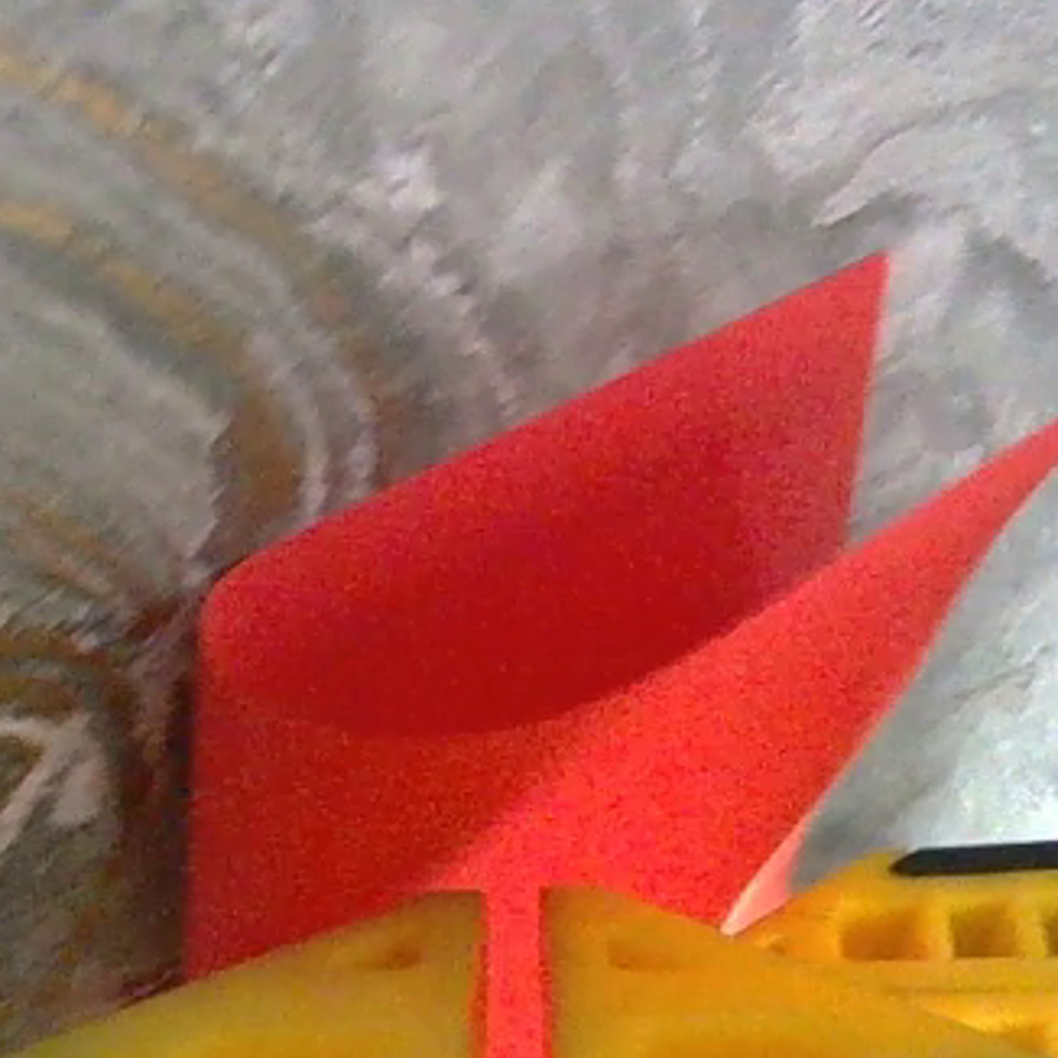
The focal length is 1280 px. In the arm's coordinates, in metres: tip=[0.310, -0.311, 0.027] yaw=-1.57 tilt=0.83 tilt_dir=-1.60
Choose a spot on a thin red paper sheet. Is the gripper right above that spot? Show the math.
Thin red paper sheet: at (592, 653)
Spot straight below the gripper: (395, 878)
Error right in the image ≈ 0.027 m
Error up in the image ≈ 0.007 m
Image right, in the arm's axes = (cos(yaw), sin(yaw)) = (cos(-1.57), sin(-1.57)) = (0.001, -1.000)
Image up, in the arm's axes = (-sin(yaw), cos(yaw)) = (1.000, 0.001)
Move = error right × image right + error up × image up = 0.027 × (0.001, -1.000) + 0.007 × (1.000, 0.001) = (0.007, -0.027) m
New position = tip + move = (0.310, -0.311) + (0.007, -0.027) = (0.317, -0.338) m
Distance to move = √(0.007² + (-0.027)²) = 0.028 m
Lined up (within 0.02 m)? 0.028 ≥ 0.02, so no
